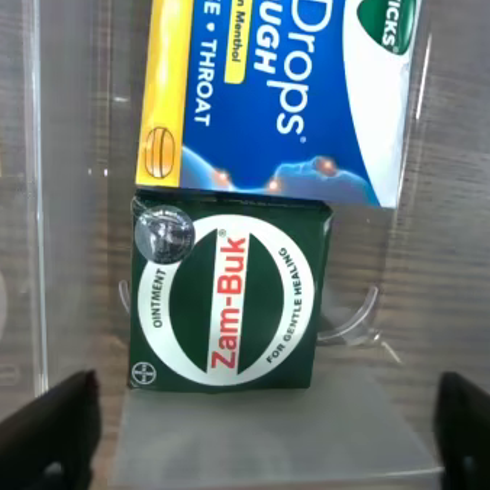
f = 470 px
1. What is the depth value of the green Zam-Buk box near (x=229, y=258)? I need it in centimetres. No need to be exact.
14 cm
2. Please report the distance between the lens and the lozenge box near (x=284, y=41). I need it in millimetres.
129 mm
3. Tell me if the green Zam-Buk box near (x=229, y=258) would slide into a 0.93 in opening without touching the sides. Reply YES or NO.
NO
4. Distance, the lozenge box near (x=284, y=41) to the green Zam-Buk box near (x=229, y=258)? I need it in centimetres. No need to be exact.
6 cm
